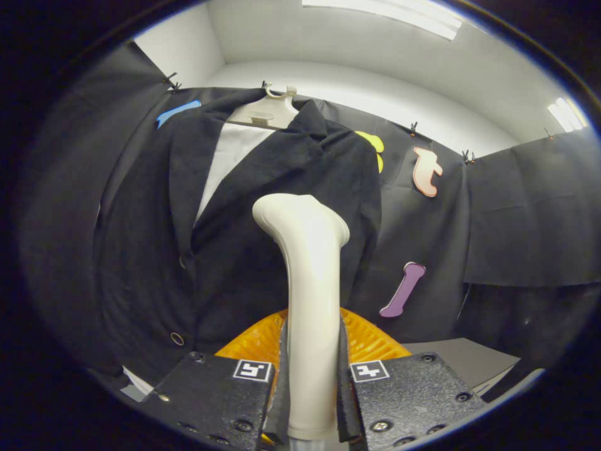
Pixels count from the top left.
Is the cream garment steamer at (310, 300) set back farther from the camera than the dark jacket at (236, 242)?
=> No.
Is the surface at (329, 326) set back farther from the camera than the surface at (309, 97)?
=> No.
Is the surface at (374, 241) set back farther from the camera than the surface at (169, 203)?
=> Yes.
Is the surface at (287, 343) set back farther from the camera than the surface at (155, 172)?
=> No.
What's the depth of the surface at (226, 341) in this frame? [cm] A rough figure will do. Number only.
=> 19
